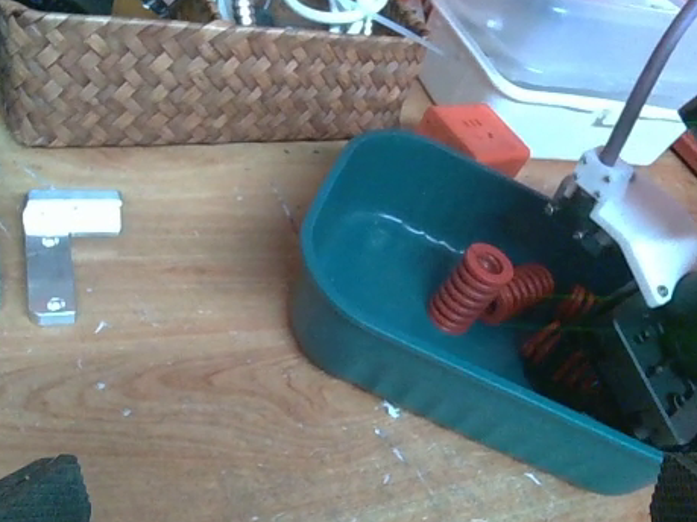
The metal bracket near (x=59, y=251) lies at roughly 29.7 cm from the camera.
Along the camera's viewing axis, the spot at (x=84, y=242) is 31.5 cm out.
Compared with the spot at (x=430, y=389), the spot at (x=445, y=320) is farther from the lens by 7.1 cm.
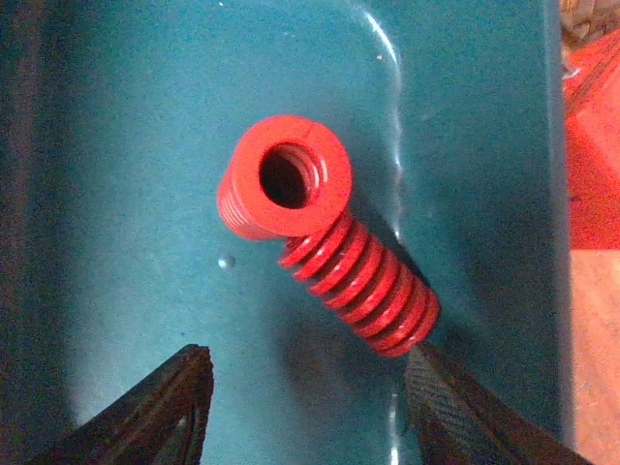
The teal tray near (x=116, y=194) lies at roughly 12.7 cm from the camera.
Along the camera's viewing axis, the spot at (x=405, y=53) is 14.8 cm out.
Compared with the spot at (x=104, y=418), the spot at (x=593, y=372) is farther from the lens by 12.2 cm.
